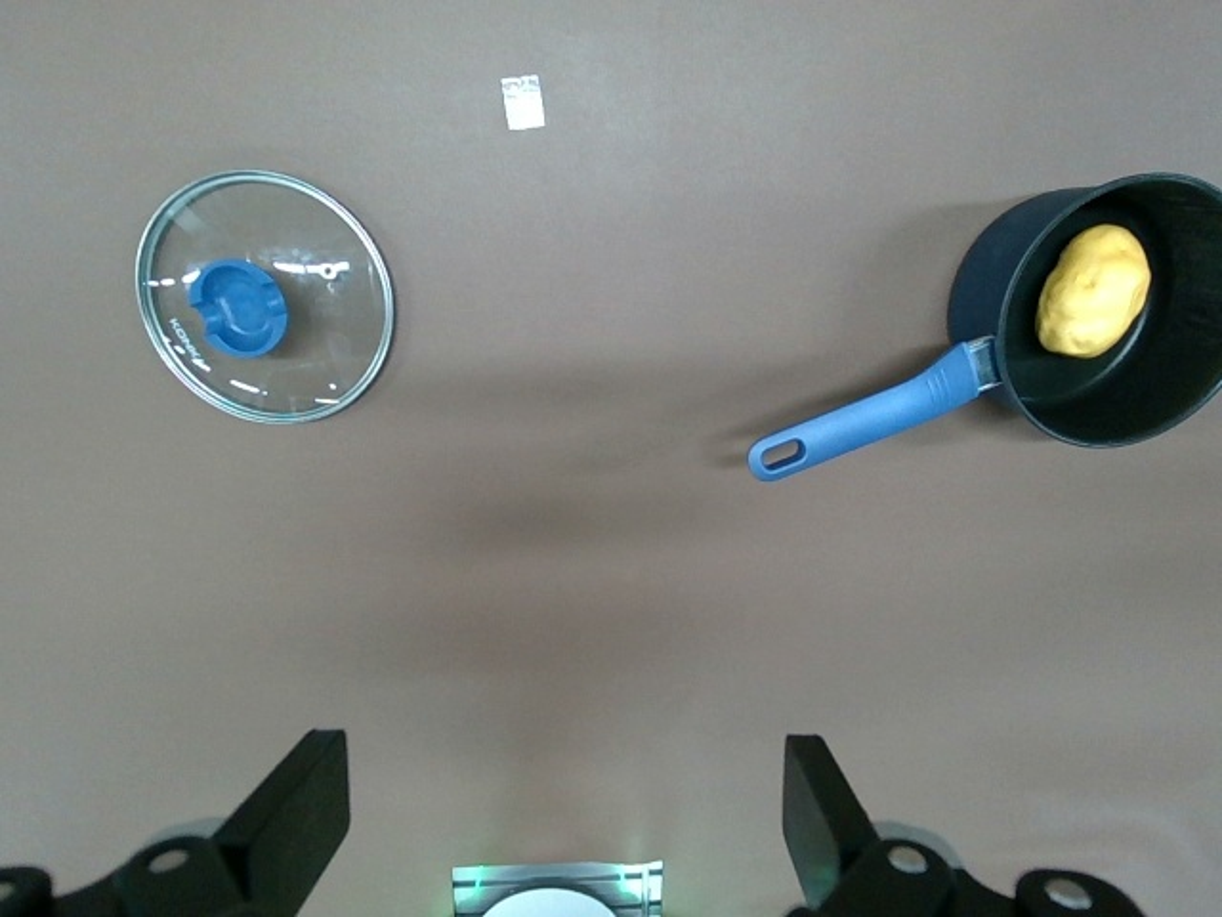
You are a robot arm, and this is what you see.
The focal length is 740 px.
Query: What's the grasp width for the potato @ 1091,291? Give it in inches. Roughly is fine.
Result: 3 inches
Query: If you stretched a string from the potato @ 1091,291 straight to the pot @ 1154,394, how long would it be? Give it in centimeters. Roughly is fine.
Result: 10 centimeters
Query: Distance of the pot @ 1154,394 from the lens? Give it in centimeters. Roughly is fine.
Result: 52 centimeters
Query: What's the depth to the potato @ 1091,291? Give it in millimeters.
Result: 489 millimeters
